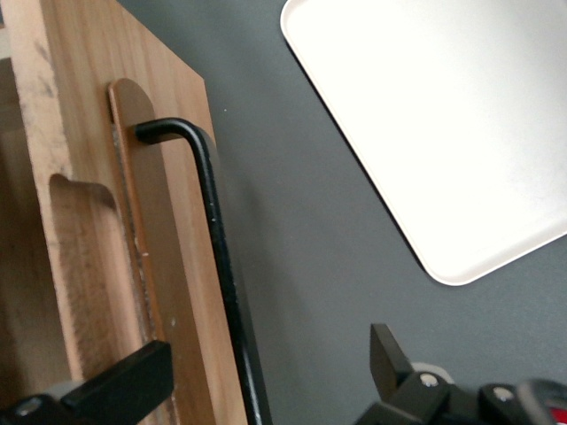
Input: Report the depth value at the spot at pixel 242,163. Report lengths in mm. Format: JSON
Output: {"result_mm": 420}
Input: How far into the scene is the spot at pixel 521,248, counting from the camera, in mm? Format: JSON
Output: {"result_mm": 367}
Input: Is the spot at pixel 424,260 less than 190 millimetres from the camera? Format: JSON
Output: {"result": false}
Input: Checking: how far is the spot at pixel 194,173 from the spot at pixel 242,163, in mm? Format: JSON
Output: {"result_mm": 175}
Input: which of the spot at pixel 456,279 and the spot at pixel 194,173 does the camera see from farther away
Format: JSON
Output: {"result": "spot at pixel 456,279"}
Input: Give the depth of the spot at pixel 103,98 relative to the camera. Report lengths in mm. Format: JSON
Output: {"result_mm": 159}
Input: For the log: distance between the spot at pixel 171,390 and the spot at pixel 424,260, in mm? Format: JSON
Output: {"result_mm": 317}
